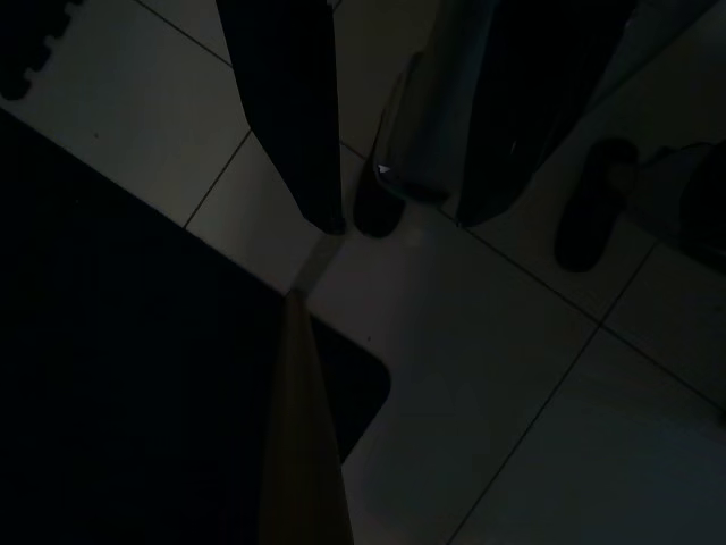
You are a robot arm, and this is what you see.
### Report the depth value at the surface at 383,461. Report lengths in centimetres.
64.1 cm

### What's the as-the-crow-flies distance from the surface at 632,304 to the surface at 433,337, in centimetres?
27.8 cm

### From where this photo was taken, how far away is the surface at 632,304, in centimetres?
61.6 cm

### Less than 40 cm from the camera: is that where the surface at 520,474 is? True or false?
false

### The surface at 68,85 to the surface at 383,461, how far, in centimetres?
66.4 cm

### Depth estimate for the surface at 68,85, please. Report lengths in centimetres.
58.4 cm

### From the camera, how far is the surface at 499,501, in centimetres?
65.1 cm

